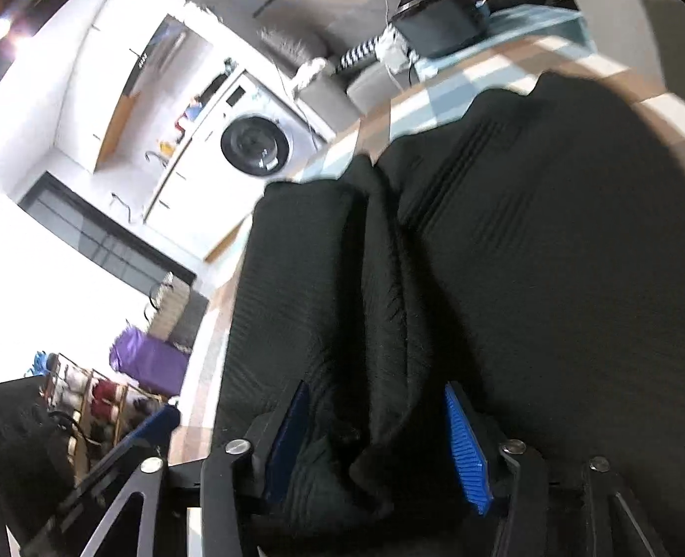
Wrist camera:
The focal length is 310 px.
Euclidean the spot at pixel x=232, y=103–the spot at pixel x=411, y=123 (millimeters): 1846
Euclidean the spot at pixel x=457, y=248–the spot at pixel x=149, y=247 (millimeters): 3056
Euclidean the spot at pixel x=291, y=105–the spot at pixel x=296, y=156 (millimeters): 392
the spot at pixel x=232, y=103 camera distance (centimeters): 168
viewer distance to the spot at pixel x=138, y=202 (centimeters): 246
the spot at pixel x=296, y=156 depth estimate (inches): 79
